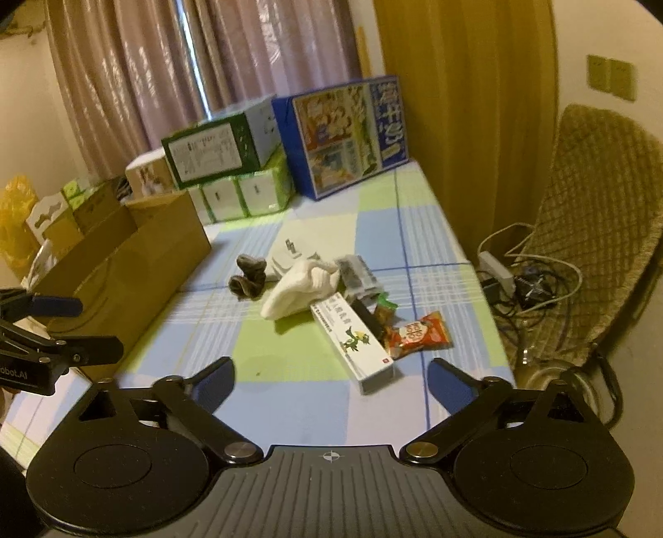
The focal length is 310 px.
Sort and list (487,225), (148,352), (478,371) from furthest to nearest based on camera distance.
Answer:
1. (487,225)
2. (148,352)
3. (478,371)

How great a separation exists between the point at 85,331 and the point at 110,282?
78mm

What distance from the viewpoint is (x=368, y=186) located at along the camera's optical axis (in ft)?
2.117

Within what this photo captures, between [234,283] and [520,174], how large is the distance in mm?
846

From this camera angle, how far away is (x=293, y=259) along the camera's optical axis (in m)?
0.439

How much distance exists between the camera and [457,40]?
52.8 centimetres

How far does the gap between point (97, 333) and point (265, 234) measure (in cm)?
34.7

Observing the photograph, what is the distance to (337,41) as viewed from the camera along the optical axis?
1.138 metres

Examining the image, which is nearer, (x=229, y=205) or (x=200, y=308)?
(x=200, y=308)

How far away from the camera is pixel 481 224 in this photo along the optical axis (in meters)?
0.872

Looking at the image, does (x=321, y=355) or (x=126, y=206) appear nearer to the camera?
(x=321, y=355)

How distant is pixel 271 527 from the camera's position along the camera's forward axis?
0.037 meters

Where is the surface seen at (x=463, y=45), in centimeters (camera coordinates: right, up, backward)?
(32.7, 59.1, -53.5)

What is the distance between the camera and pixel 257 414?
0.293 m

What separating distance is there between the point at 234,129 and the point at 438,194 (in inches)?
22.64

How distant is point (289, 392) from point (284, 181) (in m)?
0.454

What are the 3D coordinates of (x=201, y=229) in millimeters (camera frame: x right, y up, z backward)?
(-239, 105, -533)

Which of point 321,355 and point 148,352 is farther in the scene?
point 148,352

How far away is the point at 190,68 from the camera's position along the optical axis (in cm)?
118.7

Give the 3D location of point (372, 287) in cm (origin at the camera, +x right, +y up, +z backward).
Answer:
(5.2, -0.3, -38.1)

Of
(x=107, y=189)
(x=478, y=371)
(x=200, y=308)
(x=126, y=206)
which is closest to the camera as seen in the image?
(x=478, y=371)

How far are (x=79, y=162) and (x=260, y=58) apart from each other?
1447mm

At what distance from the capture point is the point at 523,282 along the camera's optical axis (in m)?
0.741
